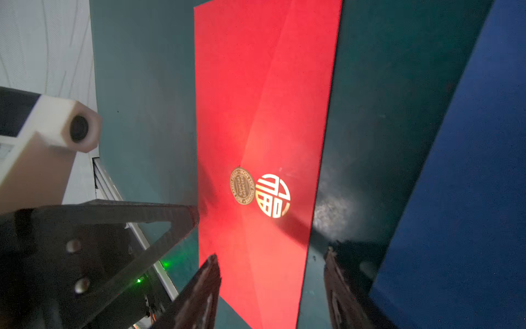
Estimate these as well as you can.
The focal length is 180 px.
Ignoring sideways offset, the red envelope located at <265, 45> is ahead of the fingertips along the tool axis by 53 millimeters.
Lining my fingers up with the gold emblem located at <271, 200> takes a sideways move of 2 millimeters to the right.
On the wrist cam picture, the gold emblem located at <271, 200> is away from where the fingers aim, vertically, by 16 millimeters up.
The lateral offset of the gold seal located at <242, 181> from the gripper fingertips is 18 millimeters to the left.
